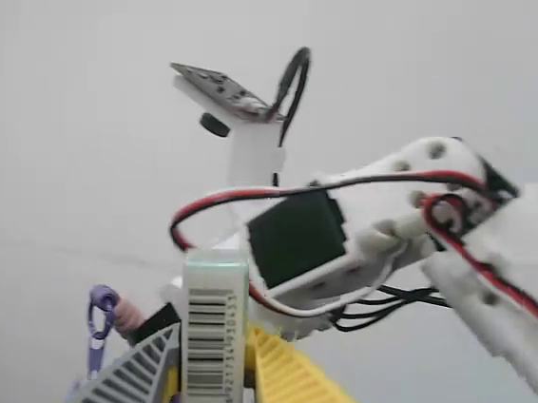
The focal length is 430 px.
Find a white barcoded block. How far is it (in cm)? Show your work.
Pixel: (213, 347)
Opposite edges: (182, 352), (245, 353)
Apparent span = sqrt((245 - 182)**2 + (353 - 352)**2) = 63 px
True span ~ 1.7 cm
Depth = focal length * true span / apparent span = 430 * 1.7 / 63 = 11.6 cm
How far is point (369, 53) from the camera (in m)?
0.696
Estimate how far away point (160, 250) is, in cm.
86.1
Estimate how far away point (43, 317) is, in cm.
103.0
